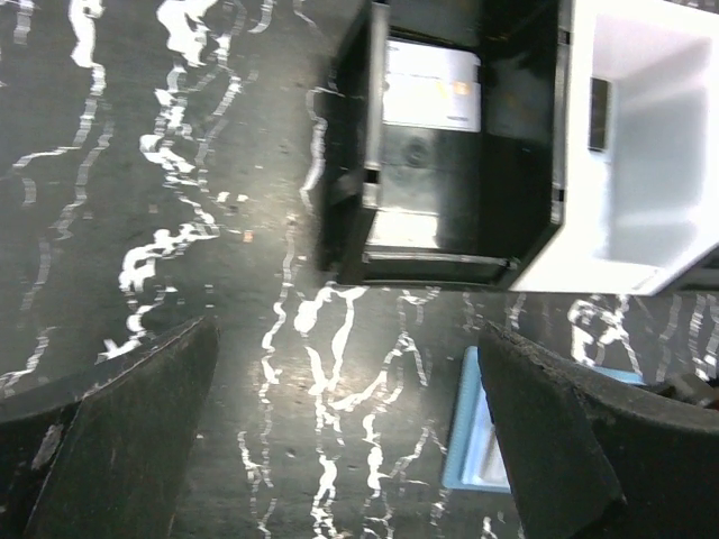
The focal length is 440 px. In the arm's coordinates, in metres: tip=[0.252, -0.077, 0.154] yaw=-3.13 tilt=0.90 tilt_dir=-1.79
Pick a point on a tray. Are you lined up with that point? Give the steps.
Tray: pixel (343, 191)
Spot straight below the gripper: (288, 300)
Error right in the image: about 0.026 m
Error up in the image: about 0.066 m
Image right, in the arm's axes = (cos(yaw), sin(yaw)) = (cos(-3.13), sin(-3.13)) = (-1.000, -0.012)
Image up, in the arm's axes = (-sin(yaw), cos(yaw)) = (0.012, -1.000)
Move = error right * image right + error up * image up = 0.026 * (-1.000, -0.012) + 0.066 * (0.012, -1.000) = (-0.025, -0.066) m
Target = tip + move = (0.252, -0.077) + (-0.025, -0.066) = (0.227, -0.143) m
Length of the move = sqrt((-0.025)^2 + (-0.066)^2) = 0.071 m
Lined up (within 0.02 m)? 0.071 >= 0.02, so no
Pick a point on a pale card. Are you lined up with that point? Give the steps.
Pale card: pixel (429, 83)
Spot straight below the gripper: (288, 300)
Error right in the image: about 0.095 m
Error up in the image: about 0.149 m
Image right, in the arm's axes = (cos(yaw), sin(yaw)) = (cos(-3.13), sin(-3.13)) = (-1.000, -0.012)
Image up, in the arm's axes = (-sin(yaw), cos(yaw)) = (0.012, -1.000)
Move = error right * image right + error up * image up = 0.095 * (-1.000, -0.012) + 0.149 * (0.012, -1.000) = (-0.093, -0.150) m
Target = tip + move = (0.252, -0.077) + (-0.093, -0.150) = (0.159, -0.227) m
Length of the move = sqrt((-0.093)^2 + (-0.150)^2) = 0.176 m
Lined up (within 0.02 m)? 0.176 >= 0.02, so no
